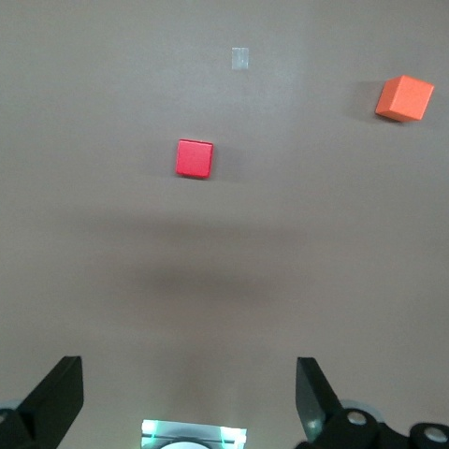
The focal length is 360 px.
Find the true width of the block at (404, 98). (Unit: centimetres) 6.3
